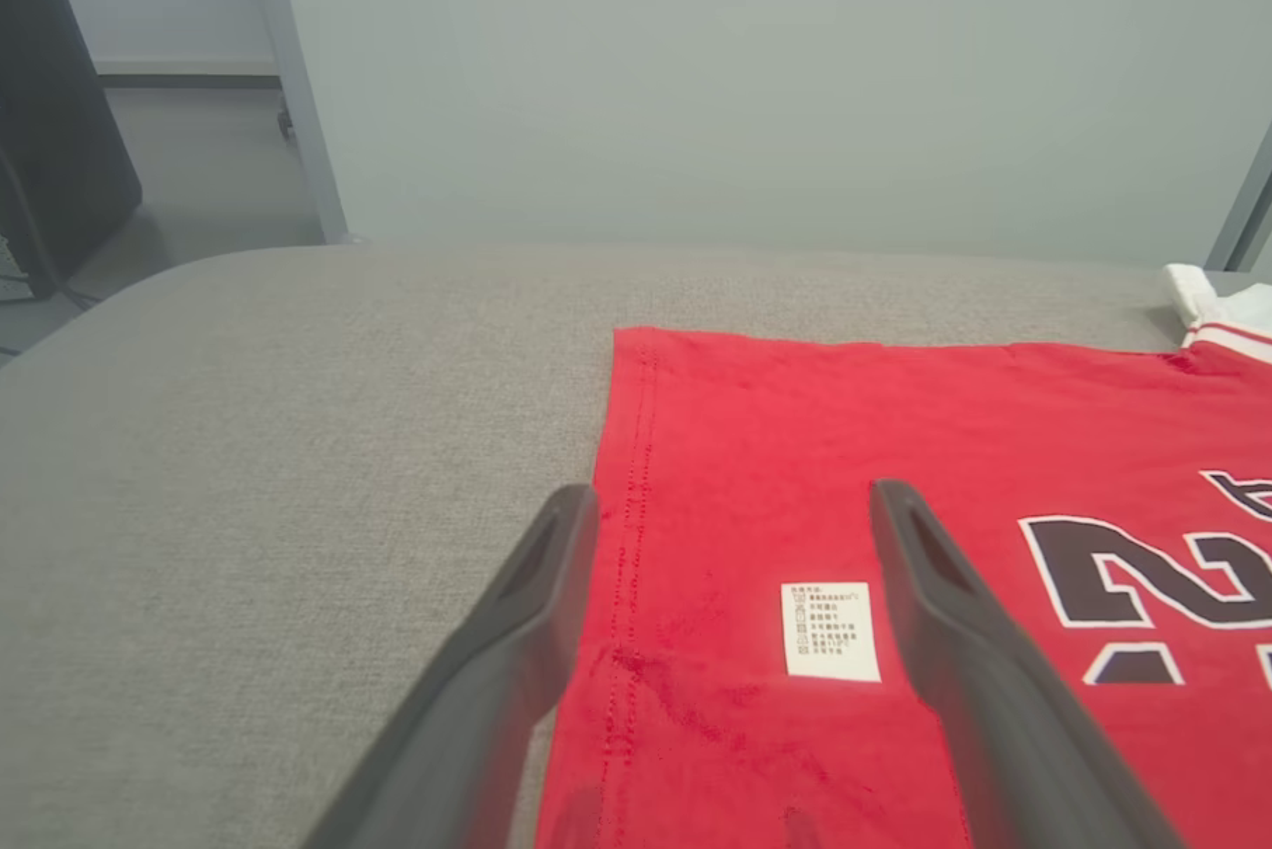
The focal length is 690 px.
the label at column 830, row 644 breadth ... 0.025 m
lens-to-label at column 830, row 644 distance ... 0.194 m
